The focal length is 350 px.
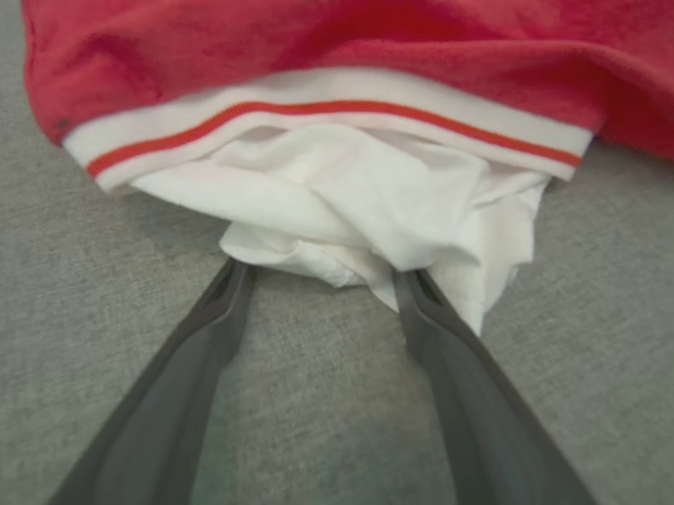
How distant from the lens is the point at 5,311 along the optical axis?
0.09m

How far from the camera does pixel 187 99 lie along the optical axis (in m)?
0.09

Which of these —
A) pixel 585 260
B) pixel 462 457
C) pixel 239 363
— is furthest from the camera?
pixel 585 260

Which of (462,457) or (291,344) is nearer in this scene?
(462,457)

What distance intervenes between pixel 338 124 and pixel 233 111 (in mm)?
30

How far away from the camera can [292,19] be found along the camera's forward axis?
8.7 centimetres

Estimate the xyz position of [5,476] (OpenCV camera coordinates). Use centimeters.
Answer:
(-7.5, 5.2, 7.0)

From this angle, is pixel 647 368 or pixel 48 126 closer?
pixel 48 126

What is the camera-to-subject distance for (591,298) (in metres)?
0.10

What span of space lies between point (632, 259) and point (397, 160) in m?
0.08

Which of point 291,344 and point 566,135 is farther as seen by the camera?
point 566,135

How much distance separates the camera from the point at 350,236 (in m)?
0.09

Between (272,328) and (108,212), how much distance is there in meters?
0.07

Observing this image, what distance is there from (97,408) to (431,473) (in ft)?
0.26

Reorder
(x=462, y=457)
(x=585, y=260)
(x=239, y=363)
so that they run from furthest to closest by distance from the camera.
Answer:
(x=585, y=260) > (x=239, y=363) > (x=462, y=457)

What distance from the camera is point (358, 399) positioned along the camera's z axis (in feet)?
0.28

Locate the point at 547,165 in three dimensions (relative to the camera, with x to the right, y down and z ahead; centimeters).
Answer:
(6.5, -2.7, 10.8)

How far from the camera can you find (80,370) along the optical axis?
81 millimetres

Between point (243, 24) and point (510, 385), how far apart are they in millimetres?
103

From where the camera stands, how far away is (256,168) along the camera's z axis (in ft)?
0.31

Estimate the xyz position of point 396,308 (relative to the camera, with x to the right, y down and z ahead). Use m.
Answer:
(0.016, 0.015, 0.094)

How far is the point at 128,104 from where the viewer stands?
0.266ft

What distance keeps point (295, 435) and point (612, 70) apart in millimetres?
129
